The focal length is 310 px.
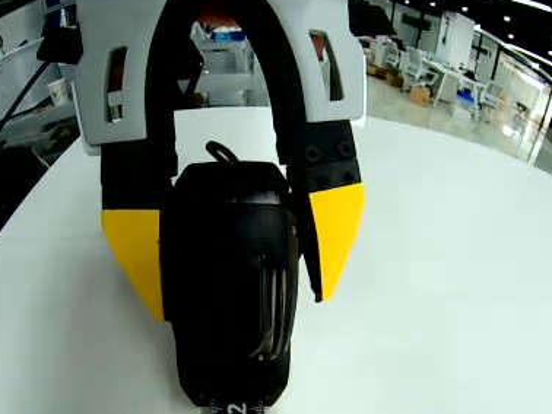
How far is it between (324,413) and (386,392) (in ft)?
0.112

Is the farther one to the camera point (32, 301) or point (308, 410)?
point (32, 301)

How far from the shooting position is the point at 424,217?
24.7cm

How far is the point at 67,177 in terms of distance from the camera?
0.943 feet

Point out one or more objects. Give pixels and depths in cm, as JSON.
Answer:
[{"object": "case", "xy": [232, 293], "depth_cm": 9.1}]

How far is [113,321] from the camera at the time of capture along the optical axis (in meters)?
0.147

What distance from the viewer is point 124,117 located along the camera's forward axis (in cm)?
9.0

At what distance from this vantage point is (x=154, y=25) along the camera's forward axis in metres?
0.086

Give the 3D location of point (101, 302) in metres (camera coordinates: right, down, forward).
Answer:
(-0.104, 0.053, 0.157)

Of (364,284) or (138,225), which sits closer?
(138,225)

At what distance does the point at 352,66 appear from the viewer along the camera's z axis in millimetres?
102

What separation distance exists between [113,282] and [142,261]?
0.093 m

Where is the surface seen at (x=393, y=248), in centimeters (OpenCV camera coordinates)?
(8.5, 2.6, 21.0)

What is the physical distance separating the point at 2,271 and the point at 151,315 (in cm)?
14.6

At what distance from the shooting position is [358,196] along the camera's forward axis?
0.110 meters

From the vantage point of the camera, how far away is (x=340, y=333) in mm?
153

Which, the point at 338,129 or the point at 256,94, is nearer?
the point at 338,129

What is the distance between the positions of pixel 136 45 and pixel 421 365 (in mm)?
192
